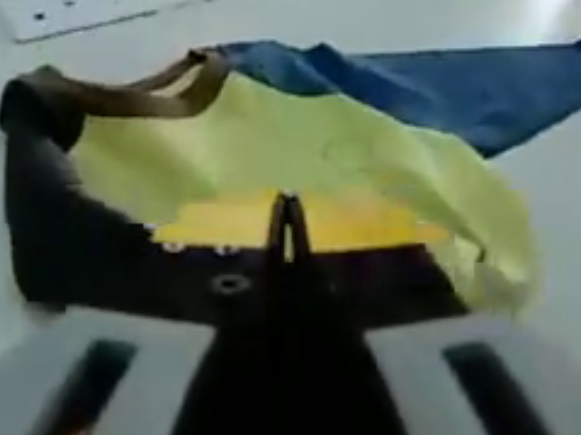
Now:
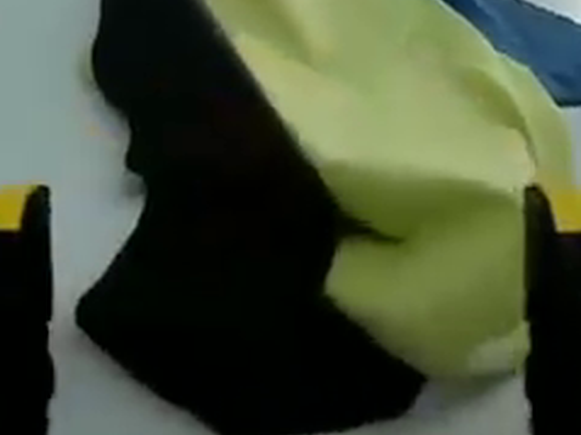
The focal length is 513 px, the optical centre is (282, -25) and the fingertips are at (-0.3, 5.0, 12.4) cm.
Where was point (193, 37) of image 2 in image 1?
[94, 237]
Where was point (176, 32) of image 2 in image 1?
[77, 237]
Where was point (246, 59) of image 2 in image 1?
[151, 236]
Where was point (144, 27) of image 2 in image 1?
[48, 239]
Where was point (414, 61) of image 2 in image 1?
[332, 168]
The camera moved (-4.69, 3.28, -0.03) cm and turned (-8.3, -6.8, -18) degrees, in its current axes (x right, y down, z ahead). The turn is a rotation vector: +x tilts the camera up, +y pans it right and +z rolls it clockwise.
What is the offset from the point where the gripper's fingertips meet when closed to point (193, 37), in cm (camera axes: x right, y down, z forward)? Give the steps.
In image 1: (94, 237)
Lens distortion: too large to triangulate
Estimated depth: about 21.0 cm
Right of the camera = (x - centre x) * depth / focal length = (193 - 282) * 21.0 / 513 = -3.6 cm
Down from the camera = (y - centre y) * depth / focal length = (37 - (-25)) * 21.0 / 513 = 2.5 cm
From the fingertips = (right, down, depth) - fingertips = (-3.6, 2.5, 21.0) - (-0.3, 5.0, 12.4) = (-3.3, -2.5, 8.6) cm
Between the fingers? no
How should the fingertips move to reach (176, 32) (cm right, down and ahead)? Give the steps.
In image 1: (77, 237)
Lens distortion: too large to triangulate
Estimated depth: about 21.2 cm
Right of the camera = (x - centre x) * depth / focal length = (176 - 282) * 21.2 / 513 = -4.4 cm
Down from the camera = (y - centre y) * depth / focal length = (32 - (-25)) * 21.2 / 513 = 2.4 cm
From the fingertips = (right, down, depth) - fingertips = (-4.4, 2.4, 21.2) - (-0.3, 5.0, 12.4) = (-4.1, -2.6, 8.8) cm
Between the fingers? no
